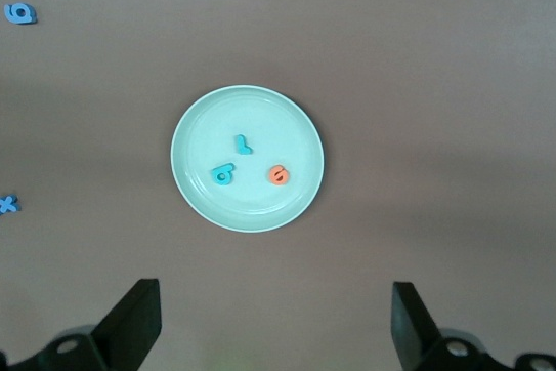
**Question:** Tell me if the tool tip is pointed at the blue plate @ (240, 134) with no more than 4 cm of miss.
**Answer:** no

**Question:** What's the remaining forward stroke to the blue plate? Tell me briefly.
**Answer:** 36.4 cm from the fingertips.

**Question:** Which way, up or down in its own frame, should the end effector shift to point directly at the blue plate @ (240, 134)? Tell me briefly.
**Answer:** It's up in the gripper's frame.

